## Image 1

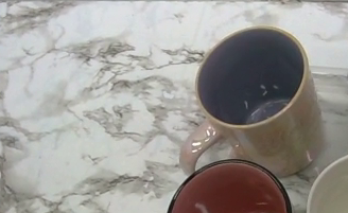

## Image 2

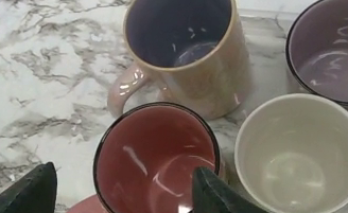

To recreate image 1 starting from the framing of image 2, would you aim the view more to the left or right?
left
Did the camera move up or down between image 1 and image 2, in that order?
down
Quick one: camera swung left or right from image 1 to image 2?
right
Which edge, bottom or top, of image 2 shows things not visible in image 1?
bottom
